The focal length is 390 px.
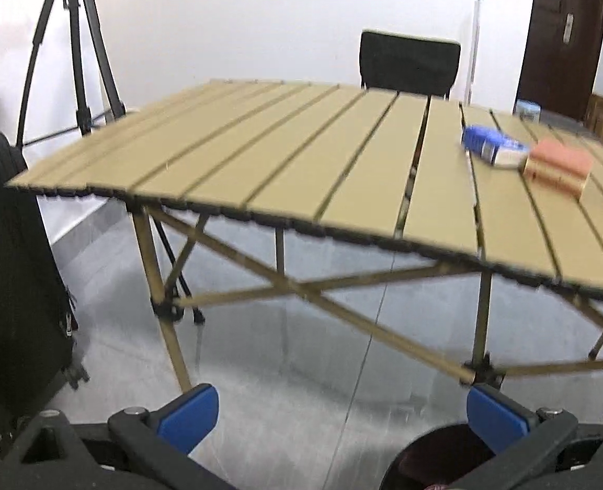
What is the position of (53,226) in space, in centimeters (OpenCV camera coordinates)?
(-76.0, -8.0, 102.1)

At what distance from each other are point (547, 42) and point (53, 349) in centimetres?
439.0

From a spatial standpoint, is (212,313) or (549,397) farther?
(212,313)

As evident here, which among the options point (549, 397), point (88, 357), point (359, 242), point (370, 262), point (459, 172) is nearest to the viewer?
point (359, 242)

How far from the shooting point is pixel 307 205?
296 mm

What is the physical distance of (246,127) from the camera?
0.476m

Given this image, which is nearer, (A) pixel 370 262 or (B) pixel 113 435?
(B) pixel 113 435

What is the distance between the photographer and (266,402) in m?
0.696

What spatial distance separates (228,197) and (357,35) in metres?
1.725

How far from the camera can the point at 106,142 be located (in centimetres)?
46.6

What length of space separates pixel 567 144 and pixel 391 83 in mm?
906

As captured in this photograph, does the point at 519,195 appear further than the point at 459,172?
No

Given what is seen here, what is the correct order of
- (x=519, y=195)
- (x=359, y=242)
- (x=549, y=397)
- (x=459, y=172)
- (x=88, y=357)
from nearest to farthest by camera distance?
(x=359, y=242), (x=519, y=195), (x=459, y=172), (x=549, y=397), (x=88, y=357)

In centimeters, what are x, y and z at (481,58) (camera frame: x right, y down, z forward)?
(80.5, -90.3, 154.5)

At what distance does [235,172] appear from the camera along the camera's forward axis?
1.150 feet

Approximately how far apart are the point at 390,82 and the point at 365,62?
12.0 cm

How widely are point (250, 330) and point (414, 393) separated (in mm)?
386

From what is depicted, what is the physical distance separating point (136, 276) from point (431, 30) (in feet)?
5.264

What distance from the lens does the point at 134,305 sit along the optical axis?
93.0cm

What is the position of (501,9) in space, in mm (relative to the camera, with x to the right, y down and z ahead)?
(863, -1124, 1382)

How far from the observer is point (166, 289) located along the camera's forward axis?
0.490 meters

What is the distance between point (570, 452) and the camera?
0.069 meters

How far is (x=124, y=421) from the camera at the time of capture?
85 millimetres
